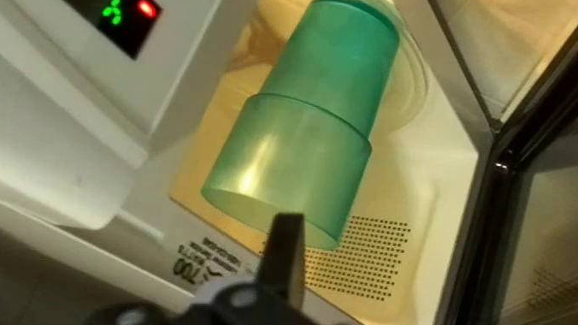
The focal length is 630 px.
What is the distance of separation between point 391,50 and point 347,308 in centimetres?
24.7

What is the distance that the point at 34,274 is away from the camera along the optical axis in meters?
0.56

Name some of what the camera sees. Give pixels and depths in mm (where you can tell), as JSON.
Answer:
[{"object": "glass turntable", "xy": [410, 73]}, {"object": "green cup", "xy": [321, 116], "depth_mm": 345}]

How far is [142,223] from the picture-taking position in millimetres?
232

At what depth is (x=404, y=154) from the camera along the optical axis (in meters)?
0.55

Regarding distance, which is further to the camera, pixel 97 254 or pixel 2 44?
pixel 97 254

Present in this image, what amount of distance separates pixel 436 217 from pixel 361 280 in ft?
0.28

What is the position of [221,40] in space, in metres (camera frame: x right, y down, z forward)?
(-0.023, -0.042, 0.223)

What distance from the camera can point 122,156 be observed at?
0.19 m

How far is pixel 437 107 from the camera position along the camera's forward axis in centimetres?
46.5

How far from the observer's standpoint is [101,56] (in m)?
0.18

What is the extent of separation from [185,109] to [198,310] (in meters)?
0.11

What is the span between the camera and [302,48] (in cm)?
37.0

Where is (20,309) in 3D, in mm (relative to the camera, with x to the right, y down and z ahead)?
(-227, 125, 558)

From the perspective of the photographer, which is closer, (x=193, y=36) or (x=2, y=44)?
(x=2, y=44)

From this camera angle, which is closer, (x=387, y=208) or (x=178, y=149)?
(x=178, y=149)

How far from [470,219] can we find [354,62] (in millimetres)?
205

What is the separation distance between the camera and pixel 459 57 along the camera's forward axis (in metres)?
0.49
